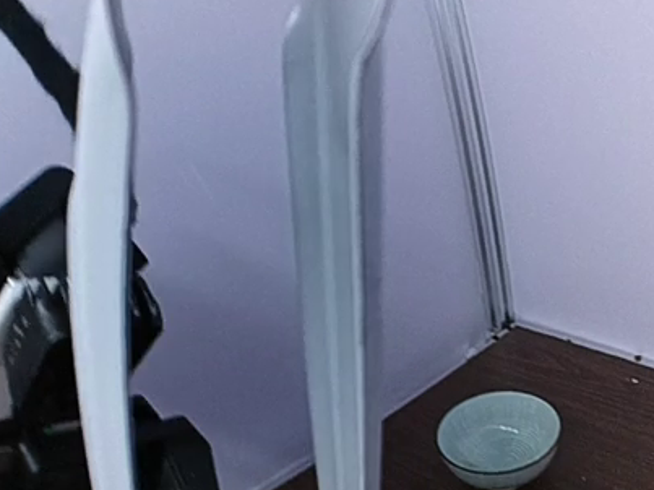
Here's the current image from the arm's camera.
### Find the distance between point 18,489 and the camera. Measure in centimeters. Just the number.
16.0

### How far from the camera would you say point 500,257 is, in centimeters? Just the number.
72.3

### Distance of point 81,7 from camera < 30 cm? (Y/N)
N.

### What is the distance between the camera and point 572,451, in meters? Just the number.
0.464

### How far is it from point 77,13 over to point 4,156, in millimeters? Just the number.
139

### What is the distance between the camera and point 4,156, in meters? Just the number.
0.414

